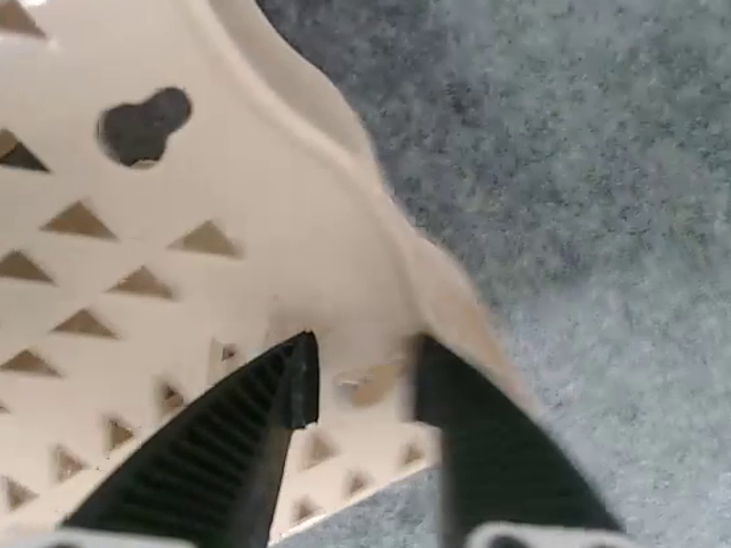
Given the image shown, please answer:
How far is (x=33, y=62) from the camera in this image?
0.355 feet

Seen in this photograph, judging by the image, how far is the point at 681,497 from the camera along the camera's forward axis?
25.8cm

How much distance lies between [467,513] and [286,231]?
7.9 centimetres

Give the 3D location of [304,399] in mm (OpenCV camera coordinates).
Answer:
(-13, 26, 124)

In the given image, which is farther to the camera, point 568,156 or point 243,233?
point 568,156

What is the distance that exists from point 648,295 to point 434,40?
11.7 centimetres

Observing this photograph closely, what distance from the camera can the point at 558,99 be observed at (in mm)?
177

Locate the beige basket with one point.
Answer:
(128, 246)

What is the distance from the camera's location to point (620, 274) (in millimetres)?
206

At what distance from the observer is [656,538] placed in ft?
0.880

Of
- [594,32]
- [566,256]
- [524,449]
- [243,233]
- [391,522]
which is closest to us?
[524,449]

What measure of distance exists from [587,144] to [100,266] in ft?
0.469

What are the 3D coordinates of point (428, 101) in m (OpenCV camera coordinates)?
(0.018, -0.051, 0.174)

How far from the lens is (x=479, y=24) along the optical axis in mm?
166

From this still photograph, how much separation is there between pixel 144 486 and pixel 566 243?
0.155m

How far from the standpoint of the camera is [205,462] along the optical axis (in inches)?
3.71

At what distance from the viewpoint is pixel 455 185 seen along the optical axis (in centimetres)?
18.6
